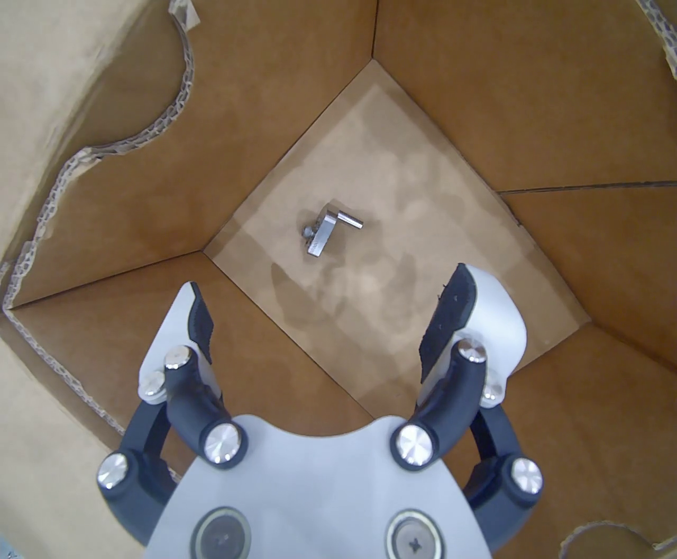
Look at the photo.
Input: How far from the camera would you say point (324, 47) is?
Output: 127 mm
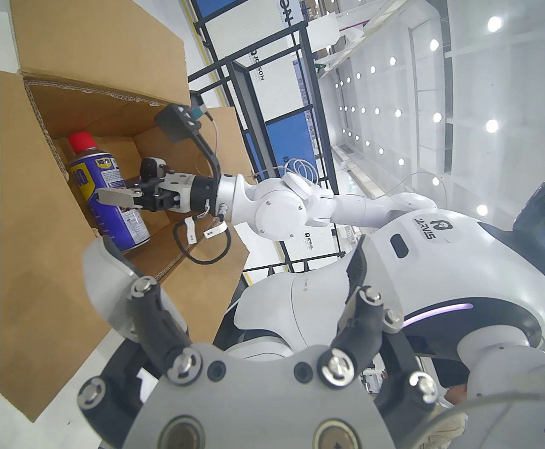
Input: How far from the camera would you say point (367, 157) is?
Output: 5918 mm
